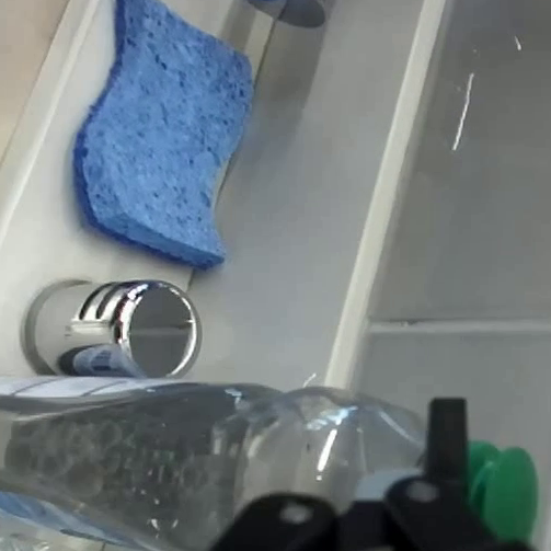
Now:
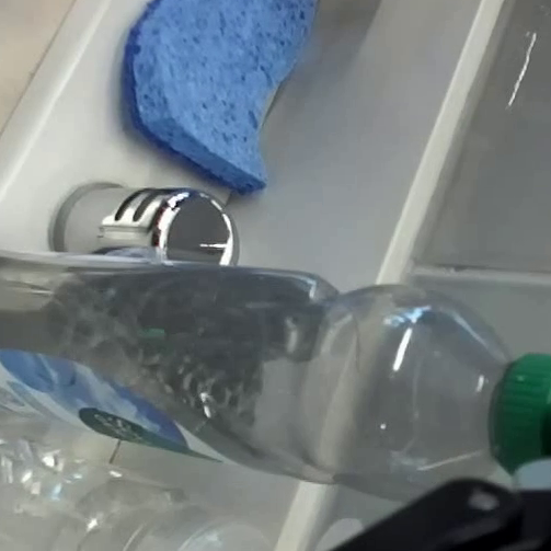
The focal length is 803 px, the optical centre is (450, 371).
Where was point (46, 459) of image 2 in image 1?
out of view
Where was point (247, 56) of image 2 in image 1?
[192, 140]
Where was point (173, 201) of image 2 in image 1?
[133, 293]
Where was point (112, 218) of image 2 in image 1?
[77, 317]
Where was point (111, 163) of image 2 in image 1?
[74, 259]
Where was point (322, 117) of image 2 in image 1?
[272, 187]
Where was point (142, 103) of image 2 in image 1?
[95, 202]
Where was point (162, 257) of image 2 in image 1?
[127, 349]
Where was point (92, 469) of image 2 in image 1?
out of view
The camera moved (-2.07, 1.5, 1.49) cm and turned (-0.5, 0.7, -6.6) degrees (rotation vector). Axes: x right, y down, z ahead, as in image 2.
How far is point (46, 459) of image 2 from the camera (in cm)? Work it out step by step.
Match in image 1: out of view, so can't triangulate
Estimated depth ≈ 25.5 cm
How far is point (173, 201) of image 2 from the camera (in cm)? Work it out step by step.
Match in image 1: (133, 293)
Lens distortion: small
Without the rotation = (133, 293) rotated by (0.5, -0.7, 6.6) degrees = (133, 249)
Disparity in y = 249 - 201 = 48 px
Pixels from centre = 249 - 371 = -122 px
Depth = (focal length * move down - pixels from centre * move ahead) / disparity = (803 * 1.5 - (-122) * 1.49) / 48 = (1204.5 - (-181.78)) / 48 = 1386.28 / 48 = 28.9 cm
